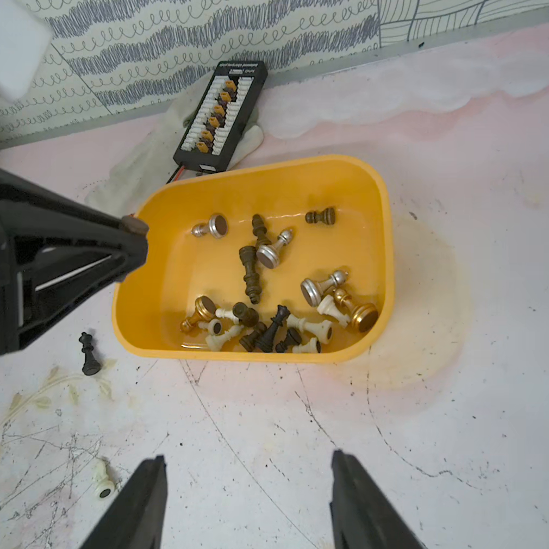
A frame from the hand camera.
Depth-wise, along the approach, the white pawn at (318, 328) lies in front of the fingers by 19.1 centimeters.
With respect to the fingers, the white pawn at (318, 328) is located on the right.
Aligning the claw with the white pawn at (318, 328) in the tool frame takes 6.2 centimeters to the right and 9.1 centimeters down.
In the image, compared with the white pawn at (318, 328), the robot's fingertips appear lower.
